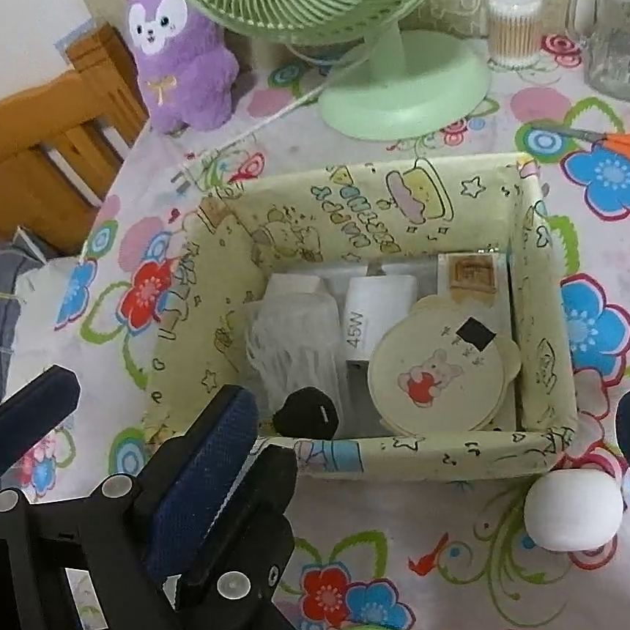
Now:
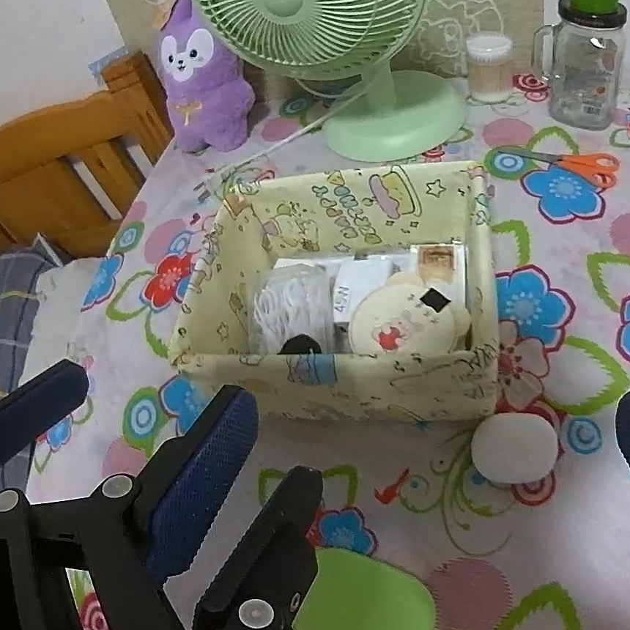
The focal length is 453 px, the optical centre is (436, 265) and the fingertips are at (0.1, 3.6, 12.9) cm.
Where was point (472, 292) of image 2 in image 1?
[522, 321]
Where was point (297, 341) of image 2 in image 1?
[303, 395]
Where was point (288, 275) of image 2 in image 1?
[287, 304]
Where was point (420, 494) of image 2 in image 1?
[463, 564]
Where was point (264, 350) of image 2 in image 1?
[263, 398]
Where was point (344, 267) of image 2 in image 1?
[356, 285]
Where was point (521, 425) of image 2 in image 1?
[582, 485]
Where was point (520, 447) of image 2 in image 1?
[581, 510]
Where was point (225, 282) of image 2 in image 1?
[207, 317]
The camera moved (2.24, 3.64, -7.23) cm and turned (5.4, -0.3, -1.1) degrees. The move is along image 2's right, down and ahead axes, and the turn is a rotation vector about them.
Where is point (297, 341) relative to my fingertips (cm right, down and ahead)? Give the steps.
Match in image 1: (303, 395)
Lens distortion: small
Without the rotation = (303, 395) rotated by (-5.4, 0.3, 1.1) degrees = (298, 440)
Shift in y = 440 − 341 = 99 px
Pixels from centre = 440 − 265 = 175 px
Depth = (focal length × move down − pixels from centre × move ahead) / shift = (453 × 3.64 − 175 × (-7.23)) / 99 = (1648.92 − (-1265.25)) / 99 = 2914.17 / 99 = 29.4 cm
Right of the camera ≈ -9.5 cm
Down from the camera ≈ 5.2 cm
Offset = (right, down, depth) − fingertips = (-9.5, 5.2, 29.4) − (0.1, 3.6, 12.9) = (-9.6, 1.6, 16.5) cm
Would closing now pinch that exact spot? no
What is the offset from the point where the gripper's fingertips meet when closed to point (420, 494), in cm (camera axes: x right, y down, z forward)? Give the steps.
Match in image 1: (463, 564)
Lens distortion: too large to triangulate
Estimated depth ≈ 26.8 cm
Right of the camera ≈ -1.0 cm
Down from the camera ≈ 15.0 cm
Offset = (right, down, depth) − fingertips = (-1.0, 15.0, 26.8) − (0.1, 3.6, 12.9) = (-1.1, 11.4, 13.9) cm
Would closing now pinch that exact spot? no
